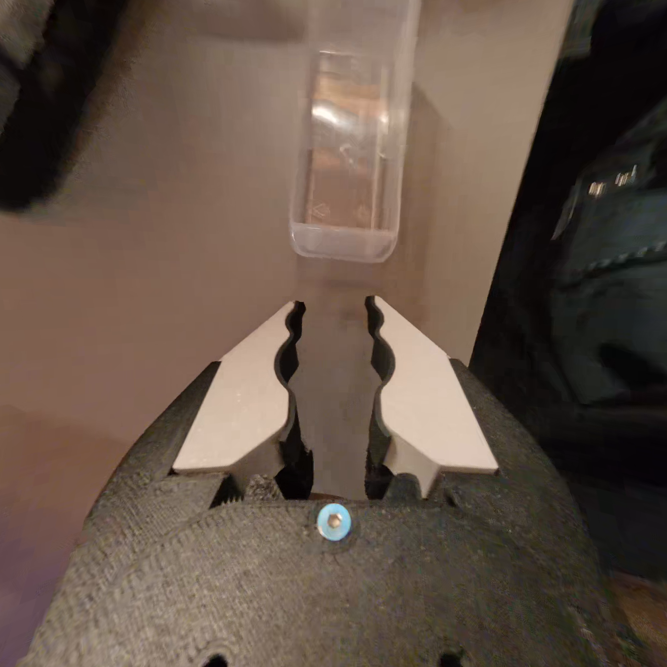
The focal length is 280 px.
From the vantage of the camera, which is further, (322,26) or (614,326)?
(614,326)

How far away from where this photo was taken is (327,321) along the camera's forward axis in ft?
0.59

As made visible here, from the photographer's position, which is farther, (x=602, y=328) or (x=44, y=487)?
(x=602, y=328)

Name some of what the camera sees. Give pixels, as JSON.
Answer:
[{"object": "clear rectangular plastic drawer", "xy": [346, 162]}]

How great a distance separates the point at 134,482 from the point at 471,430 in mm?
79

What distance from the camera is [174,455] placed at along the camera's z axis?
0.07 m

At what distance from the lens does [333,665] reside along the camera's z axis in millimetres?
37

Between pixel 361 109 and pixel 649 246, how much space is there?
25.0 centimetres

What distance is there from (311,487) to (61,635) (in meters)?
0.15

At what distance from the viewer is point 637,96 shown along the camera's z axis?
0.895 ft

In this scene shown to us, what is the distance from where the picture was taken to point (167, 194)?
7.00 inches

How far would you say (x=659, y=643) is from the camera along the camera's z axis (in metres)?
0.60

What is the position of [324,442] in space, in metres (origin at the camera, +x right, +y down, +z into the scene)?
(-0.005, 0.069, 0.178)

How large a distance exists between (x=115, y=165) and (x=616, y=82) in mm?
473

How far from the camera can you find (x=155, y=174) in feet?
0.58

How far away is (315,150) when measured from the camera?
0.18m

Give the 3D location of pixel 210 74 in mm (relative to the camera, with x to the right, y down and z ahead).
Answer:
(-80, -168, 181)

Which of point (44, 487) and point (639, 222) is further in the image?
point (639, 222)
